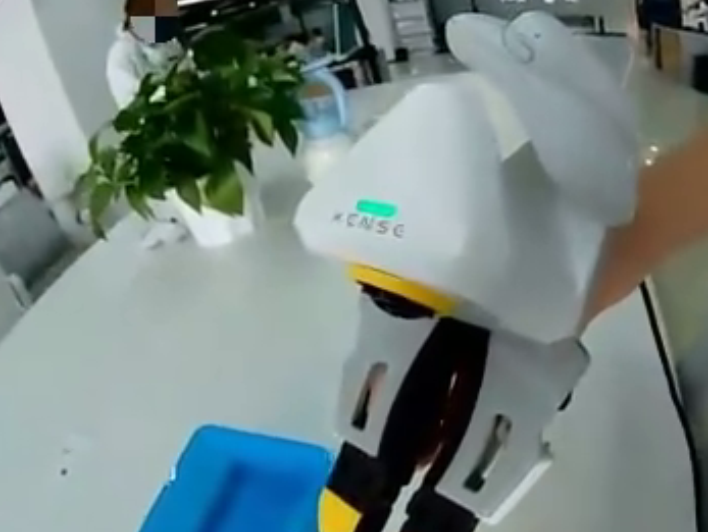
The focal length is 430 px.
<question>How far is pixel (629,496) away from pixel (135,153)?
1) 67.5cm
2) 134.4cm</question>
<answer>1)</answer>
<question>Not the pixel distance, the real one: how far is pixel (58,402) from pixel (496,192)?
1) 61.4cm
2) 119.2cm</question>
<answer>1)</answer>
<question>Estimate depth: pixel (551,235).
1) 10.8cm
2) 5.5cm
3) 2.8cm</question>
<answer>1)</answer>
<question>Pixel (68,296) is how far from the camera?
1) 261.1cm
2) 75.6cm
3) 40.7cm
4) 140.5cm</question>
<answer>2)</answer>
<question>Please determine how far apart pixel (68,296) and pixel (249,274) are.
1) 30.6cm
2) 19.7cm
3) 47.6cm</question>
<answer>3)</answer>
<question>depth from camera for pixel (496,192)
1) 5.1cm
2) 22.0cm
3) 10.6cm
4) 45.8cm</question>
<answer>3)</answer>
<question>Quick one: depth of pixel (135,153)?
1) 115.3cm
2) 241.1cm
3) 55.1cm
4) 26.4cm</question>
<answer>3)</answer>
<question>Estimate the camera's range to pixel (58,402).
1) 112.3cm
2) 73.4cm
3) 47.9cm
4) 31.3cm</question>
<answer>3)</answer>
